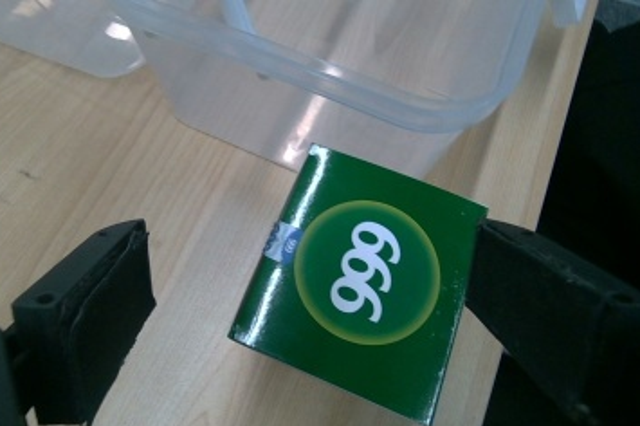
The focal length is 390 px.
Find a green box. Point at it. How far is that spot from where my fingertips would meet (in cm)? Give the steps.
Where the fingertips would meet: at (302, 242), depth ≈ 11.4 cm
Green box: at (348, 311), depth ≈ 13.9 cm
Ahead = object depth - fingertip depth = 13.9 - 11.4 = 2.5 cm
Right of the fingertips ≈ 1.9 cm
Down from the fingertips ≈ 2.6 cm
Distance = √(ahead² + right² + down²) = √(2.5² + 1.9² + 2.6²) = 4.1 cm
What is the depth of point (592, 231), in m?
0.276
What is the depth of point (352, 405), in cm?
19.9
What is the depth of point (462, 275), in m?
0.143
